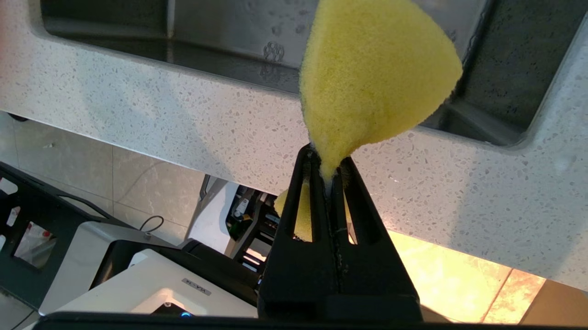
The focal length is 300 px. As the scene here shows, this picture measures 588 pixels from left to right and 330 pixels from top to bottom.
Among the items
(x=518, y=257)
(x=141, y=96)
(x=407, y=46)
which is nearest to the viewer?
(x=407, y=46)

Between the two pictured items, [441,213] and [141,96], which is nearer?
[441,213]

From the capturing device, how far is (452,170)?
0.850 ft

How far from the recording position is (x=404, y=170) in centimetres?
26.9

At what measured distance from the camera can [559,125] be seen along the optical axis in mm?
230

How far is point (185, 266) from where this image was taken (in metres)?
0.427

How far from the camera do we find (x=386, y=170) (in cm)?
27.4

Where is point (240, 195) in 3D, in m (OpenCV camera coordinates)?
(-0.199, 0.112, 1.099)

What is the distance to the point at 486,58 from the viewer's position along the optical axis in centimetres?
36.4

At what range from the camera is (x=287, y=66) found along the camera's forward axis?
1.568ft

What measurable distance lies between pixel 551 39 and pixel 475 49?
165 millimetres

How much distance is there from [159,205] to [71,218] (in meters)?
1.071

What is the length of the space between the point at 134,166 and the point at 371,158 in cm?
142.4

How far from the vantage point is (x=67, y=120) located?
1.153ft

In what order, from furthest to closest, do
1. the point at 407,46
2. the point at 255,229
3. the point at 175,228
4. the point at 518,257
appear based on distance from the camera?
the point at 175,228, the point at 255,229, the point at 518,257, the point at 407,46

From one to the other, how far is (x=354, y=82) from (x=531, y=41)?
0.906ft

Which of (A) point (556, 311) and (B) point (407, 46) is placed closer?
(B) point (407, 46)

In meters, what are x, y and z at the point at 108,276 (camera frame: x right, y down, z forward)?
(-0.254, 0.154, 0.402)

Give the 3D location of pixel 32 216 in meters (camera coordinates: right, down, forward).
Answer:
(-0.383, 0.076, 0.432)

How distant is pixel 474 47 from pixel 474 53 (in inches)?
0.43

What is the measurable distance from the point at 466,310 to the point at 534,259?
119.9cm

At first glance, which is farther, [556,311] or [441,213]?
[556,311]

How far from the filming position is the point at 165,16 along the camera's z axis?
1.630 ft
